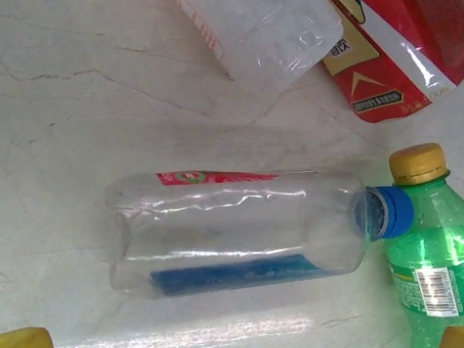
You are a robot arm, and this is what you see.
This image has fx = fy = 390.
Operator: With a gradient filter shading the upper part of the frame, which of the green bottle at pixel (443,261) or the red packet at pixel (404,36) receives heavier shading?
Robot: the red packet
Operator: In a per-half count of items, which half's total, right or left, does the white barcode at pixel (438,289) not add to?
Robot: left
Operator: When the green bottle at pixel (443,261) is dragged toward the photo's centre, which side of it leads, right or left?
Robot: left
